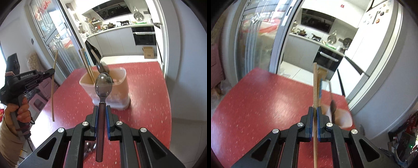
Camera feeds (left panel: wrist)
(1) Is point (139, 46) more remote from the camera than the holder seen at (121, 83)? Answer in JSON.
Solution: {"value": true}
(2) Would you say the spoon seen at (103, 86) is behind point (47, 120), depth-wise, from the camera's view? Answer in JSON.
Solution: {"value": false}
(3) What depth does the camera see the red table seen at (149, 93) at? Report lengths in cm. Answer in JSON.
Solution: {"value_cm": 28.6}
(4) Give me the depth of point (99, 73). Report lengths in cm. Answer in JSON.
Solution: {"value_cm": 29.0}
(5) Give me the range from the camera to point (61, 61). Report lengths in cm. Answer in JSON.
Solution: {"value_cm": 102.0}
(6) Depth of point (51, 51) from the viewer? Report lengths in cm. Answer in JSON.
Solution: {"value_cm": 92.0}
